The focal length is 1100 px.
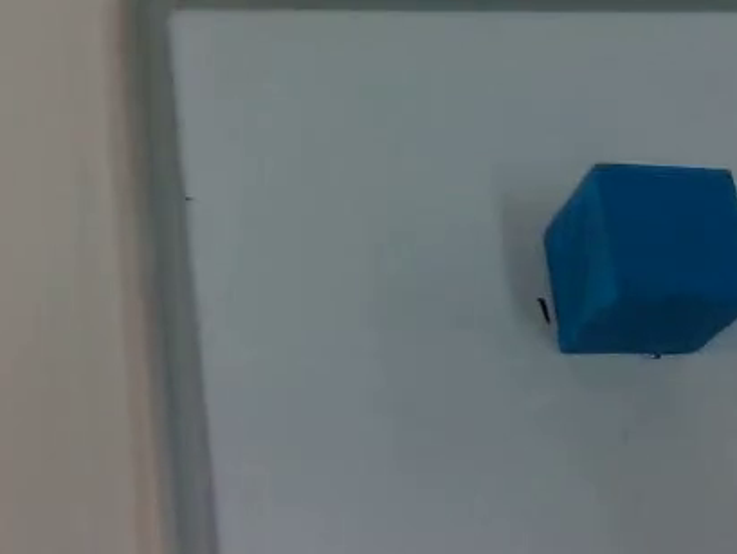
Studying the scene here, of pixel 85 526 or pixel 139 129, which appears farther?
pixel 139 129

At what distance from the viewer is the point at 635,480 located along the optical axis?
36.3 cm

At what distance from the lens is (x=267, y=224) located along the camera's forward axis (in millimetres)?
385

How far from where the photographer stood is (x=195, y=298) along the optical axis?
1.199 feet

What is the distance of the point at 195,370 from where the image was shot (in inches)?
13.90

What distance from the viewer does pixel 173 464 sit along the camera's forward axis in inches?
13.24

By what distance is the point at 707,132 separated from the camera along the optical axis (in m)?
0.449

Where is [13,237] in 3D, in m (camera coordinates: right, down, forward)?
(-0.114, -0.013, 0.365)

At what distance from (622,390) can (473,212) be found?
84mm

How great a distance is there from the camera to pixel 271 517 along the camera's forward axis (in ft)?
1.094

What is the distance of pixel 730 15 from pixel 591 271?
19.6 cm

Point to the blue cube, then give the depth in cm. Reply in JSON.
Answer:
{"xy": [651, 260], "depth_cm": 34.5}

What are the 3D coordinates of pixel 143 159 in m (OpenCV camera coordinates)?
(-0.078, -0.041, 0.390)

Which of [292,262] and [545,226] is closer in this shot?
[292,262]

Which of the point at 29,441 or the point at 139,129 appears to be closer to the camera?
the point at 29,441

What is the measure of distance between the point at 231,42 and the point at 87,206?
0.295ft

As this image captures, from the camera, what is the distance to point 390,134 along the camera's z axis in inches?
16.35

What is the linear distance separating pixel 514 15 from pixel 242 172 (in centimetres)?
14.3
